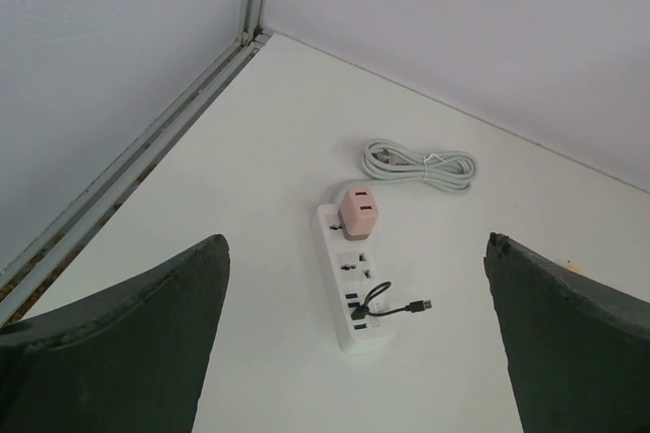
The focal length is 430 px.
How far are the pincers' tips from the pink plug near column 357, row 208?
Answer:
approximately 28.7 centimetres
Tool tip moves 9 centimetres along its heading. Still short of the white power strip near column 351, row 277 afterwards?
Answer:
yes
